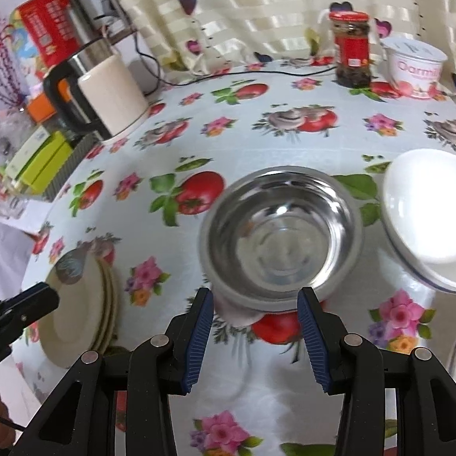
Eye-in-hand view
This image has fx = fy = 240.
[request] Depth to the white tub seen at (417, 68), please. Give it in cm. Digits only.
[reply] 24
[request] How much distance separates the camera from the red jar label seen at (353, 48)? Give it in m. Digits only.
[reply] 0.27
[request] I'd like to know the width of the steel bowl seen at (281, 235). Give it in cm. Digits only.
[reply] 13
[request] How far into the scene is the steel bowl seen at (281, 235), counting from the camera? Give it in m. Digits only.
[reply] 0.22
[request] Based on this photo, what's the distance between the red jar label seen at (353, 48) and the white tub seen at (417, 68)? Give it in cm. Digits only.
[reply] 10
